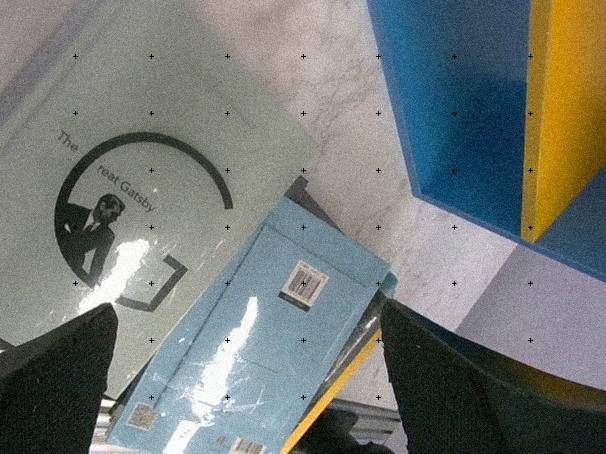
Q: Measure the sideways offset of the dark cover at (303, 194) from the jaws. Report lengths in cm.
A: right: 4.3cm
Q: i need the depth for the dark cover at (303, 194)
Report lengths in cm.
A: 35.0cm
